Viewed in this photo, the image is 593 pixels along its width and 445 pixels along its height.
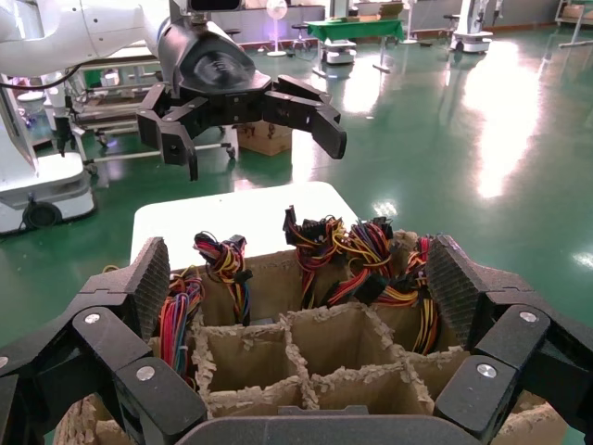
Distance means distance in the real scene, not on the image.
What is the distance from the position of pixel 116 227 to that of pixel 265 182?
1069mm

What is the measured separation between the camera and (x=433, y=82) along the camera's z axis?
16.919ft

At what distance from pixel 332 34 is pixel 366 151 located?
341.9 centimetres

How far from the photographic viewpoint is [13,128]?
2121 millimetres

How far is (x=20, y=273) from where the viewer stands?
6.731 feet

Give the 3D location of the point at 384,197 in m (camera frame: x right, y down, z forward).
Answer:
(0.583, -0.165, 2.767)

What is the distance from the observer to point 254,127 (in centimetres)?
321.9

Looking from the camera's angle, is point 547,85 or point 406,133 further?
point 547,85

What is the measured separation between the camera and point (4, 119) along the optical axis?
2.034 m

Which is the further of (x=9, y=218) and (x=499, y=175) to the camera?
(x=499, y=175)

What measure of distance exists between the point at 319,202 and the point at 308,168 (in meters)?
2.033

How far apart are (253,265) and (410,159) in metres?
3.001

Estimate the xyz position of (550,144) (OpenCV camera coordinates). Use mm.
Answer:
(2131, -658, 3527)

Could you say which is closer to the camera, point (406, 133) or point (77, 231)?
point (77, 231)

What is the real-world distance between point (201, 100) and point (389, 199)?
2.537 metres

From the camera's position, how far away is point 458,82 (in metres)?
5.131

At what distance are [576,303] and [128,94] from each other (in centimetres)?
332.3

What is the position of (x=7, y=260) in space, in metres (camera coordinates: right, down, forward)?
(-1.618, 0.210, 2.143)

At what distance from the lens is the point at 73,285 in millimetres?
1983

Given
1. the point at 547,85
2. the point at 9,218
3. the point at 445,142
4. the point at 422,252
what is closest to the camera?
the point at 422,252

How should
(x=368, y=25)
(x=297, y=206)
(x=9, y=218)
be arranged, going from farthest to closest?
(x=368, y=25) > (x=9, y=218) > (x=297, y=206)

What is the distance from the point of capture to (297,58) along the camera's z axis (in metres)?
6.440

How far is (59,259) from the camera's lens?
2.158m
